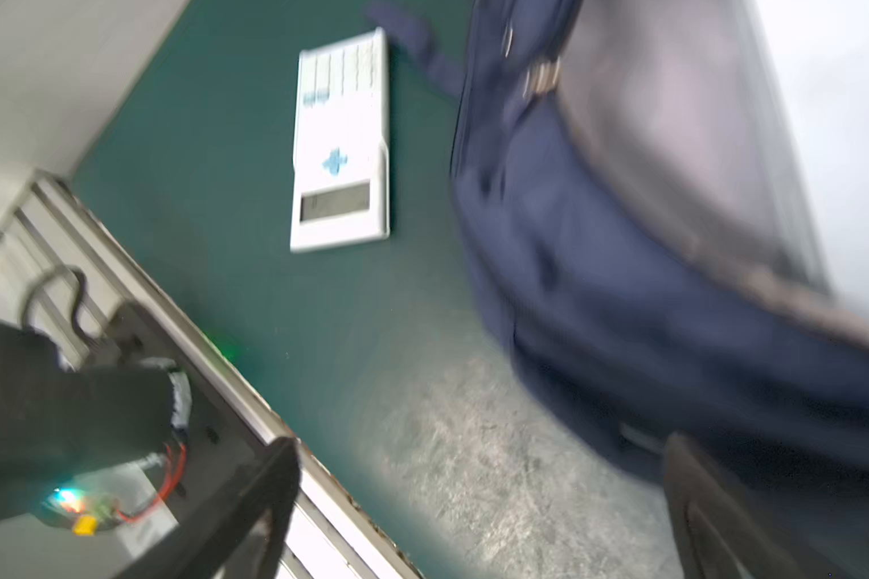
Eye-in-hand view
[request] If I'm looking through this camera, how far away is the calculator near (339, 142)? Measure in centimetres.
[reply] about 30.6 centimetres
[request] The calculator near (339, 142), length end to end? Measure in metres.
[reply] about 0.169 metres
